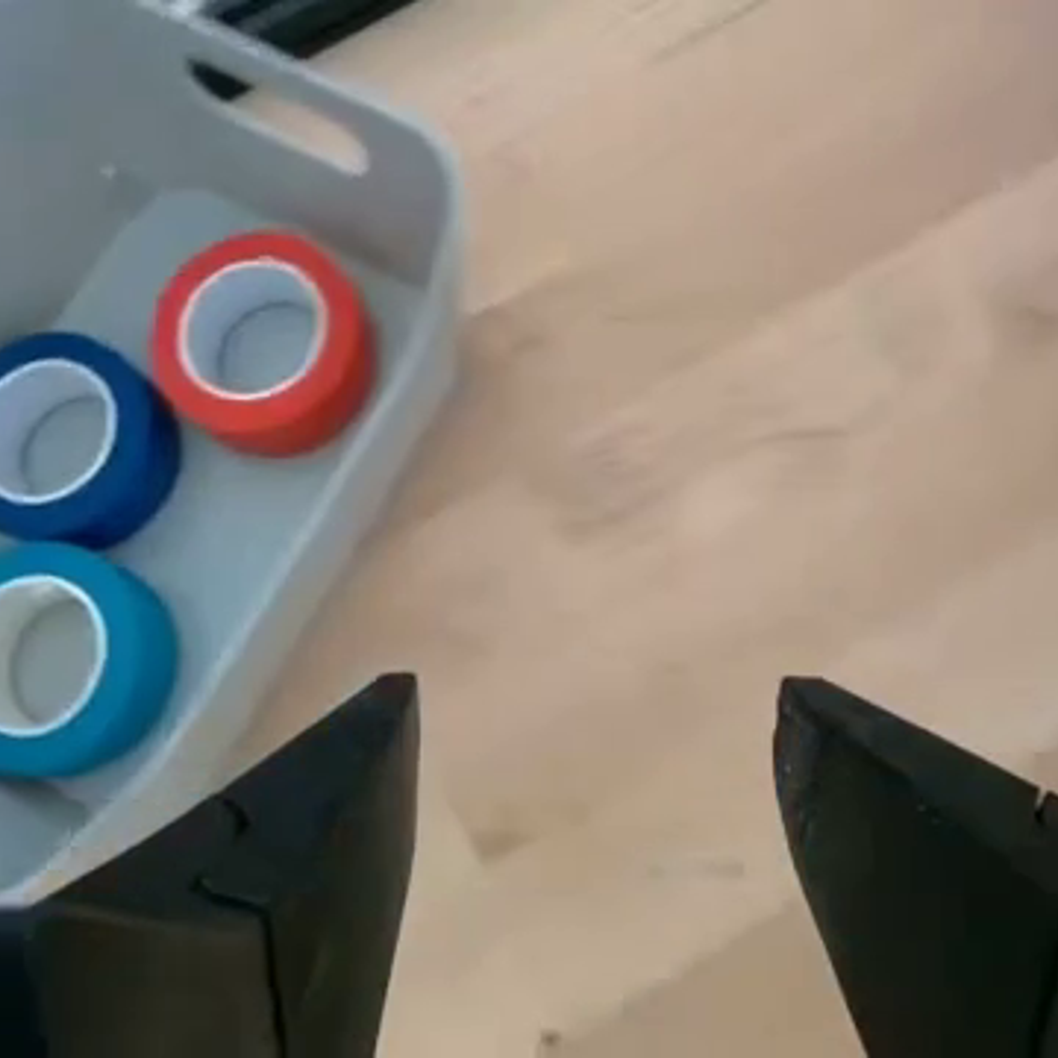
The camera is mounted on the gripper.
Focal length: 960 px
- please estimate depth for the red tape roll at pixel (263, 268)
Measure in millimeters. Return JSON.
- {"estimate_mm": 265}
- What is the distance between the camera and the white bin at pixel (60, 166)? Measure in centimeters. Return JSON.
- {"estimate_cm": 27.5}
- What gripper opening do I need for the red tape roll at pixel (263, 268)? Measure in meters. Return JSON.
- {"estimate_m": 0.061}
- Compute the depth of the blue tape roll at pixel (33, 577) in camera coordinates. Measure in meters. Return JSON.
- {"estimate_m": 0.252}
